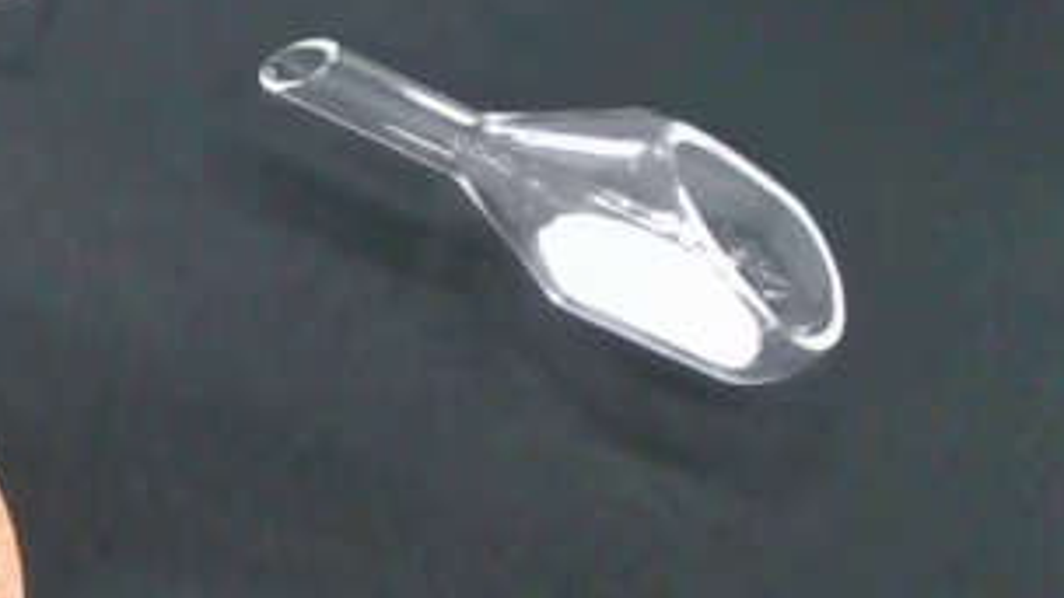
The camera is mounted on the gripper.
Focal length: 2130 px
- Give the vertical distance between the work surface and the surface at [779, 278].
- It's 0.6 inches up.
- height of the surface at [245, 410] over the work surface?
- It's 0.0 inches up.
